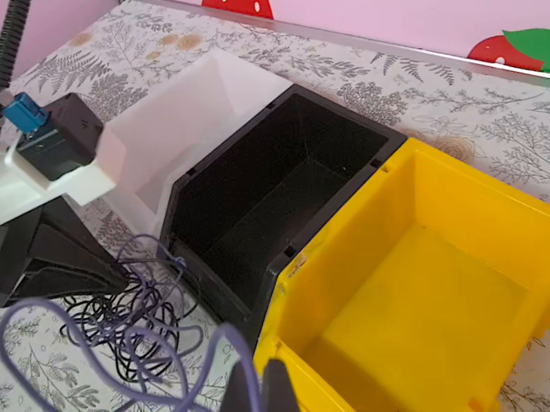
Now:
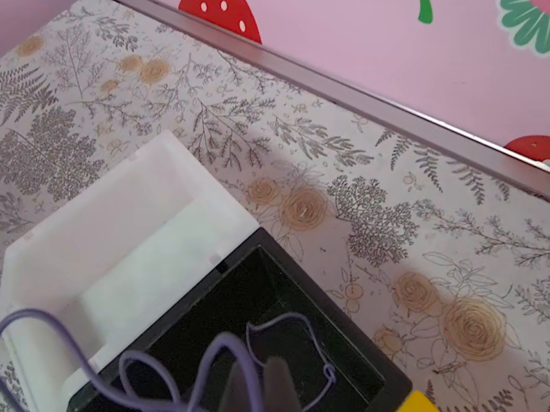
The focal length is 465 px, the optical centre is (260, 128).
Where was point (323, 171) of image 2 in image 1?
[332, 82]
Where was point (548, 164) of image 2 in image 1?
[500, 62]
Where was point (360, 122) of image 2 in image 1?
[357, 51]
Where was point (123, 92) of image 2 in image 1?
[166, 58]
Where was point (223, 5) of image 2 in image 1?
out of view
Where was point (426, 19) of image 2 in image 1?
out of view
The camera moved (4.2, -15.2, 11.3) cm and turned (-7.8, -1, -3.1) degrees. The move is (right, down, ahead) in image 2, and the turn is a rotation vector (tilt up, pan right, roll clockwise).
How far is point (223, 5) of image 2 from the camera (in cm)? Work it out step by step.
In image 1: out of view, so can't triangulate
Depth ≈ 56.9 cm
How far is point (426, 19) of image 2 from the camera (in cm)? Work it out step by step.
In image 1: out of view, so can't triangulate
Depth ≈ 38.0 cm
